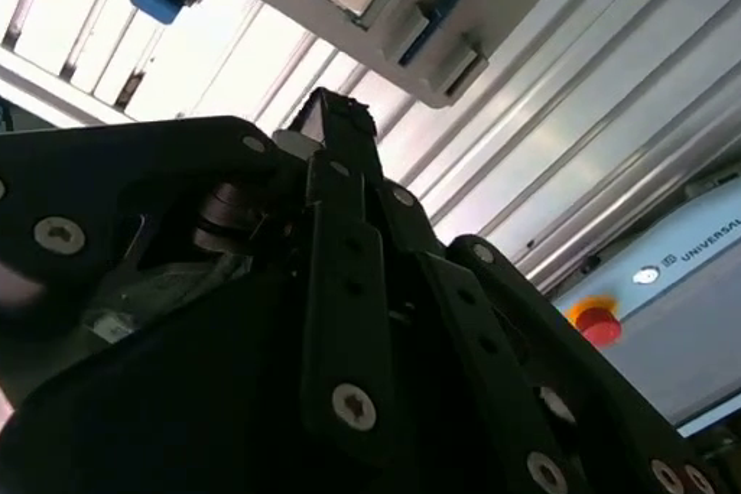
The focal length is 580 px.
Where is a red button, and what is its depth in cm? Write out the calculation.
Location: (595, 322)
Edges: (584, 311), (614, 340)
Apparent size = sqrt((614 - 584)^2 + (340 - 311)^2) = 42 px
True size ≈ 2.9 cm
Distance from the camera = focal length * true size / apparent size = 580 * 2.9 / 42 = 40.0 cm
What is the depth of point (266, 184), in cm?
11.1
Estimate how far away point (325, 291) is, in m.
0.080
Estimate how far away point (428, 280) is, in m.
0.097
